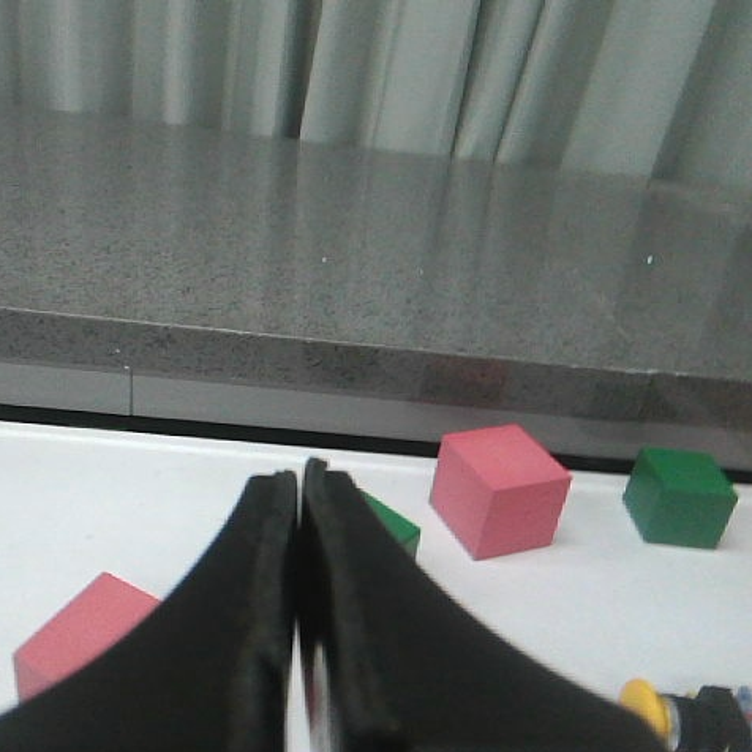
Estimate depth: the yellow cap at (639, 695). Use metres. 0.390 m.
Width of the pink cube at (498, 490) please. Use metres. 0.095 m.
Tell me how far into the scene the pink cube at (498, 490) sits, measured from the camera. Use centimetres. 47.7 cm.
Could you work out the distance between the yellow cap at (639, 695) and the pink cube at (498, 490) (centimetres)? 13.1 cm.
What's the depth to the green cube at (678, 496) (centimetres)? 51.5 cm.
